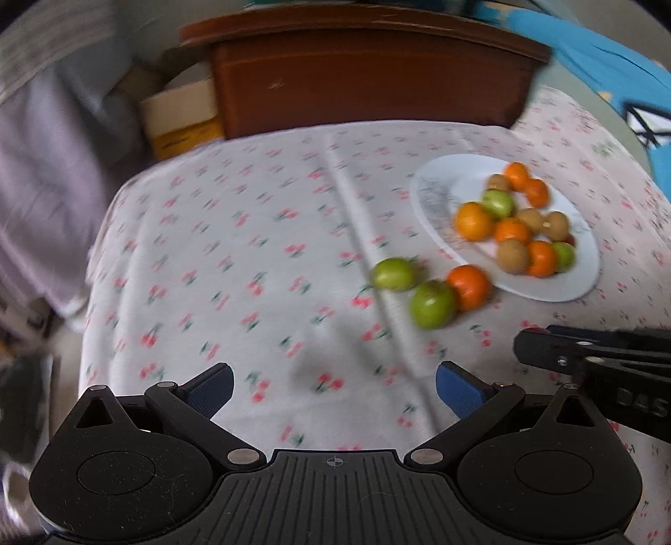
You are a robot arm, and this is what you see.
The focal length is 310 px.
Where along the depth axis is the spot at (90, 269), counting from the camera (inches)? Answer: The spot at (90, 269) sits about 13.2 inches away.
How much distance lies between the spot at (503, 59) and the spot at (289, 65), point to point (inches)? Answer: My estimate is 11.6 inches.
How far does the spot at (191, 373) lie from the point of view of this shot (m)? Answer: Roughly 0.182 meters from the viewpoint.
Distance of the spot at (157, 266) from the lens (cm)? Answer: Somewhere near 23.3 centimeters.
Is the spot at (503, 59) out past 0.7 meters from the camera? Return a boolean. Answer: False
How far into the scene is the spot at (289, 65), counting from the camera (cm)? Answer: Around 28.8 centimeters.
